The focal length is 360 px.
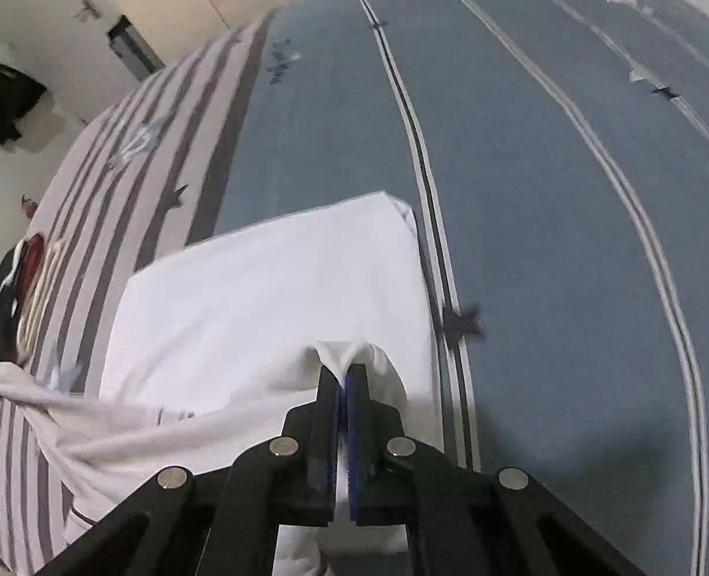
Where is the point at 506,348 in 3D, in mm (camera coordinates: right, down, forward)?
(110, 44, 241)

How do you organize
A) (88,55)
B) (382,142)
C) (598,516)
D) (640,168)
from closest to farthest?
(598,516)
(640,168)
(382,142)
(88,55)

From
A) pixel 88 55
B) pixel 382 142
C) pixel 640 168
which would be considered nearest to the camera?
pixel 640 168

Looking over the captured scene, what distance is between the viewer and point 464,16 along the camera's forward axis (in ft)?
1.57

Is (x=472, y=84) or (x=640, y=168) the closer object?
(x=640, y=168)

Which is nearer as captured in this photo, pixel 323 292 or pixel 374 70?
pixel 323 292

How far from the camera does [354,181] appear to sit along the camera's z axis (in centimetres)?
36.7

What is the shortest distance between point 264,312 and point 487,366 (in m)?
0.19

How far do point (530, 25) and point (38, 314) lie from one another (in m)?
1.03

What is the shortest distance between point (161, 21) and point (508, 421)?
1967 millimetres

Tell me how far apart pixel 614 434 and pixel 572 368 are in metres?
0.06

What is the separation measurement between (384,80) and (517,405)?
0.44 meters

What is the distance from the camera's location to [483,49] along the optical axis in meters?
0.42

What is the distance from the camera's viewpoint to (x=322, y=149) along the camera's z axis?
414 mm

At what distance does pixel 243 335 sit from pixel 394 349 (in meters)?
0.14

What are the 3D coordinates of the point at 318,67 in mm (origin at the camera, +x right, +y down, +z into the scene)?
(-59, -373, 524)

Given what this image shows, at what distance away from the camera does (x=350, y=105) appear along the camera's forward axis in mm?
439

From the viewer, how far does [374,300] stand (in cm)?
28.5

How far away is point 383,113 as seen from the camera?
409mm

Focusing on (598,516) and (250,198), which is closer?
(598,516)

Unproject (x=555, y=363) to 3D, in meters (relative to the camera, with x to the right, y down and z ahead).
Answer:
(0.143, 0.054, 0.223)

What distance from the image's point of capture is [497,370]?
236 mm

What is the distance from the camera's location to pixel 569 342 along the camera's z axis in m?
0.23
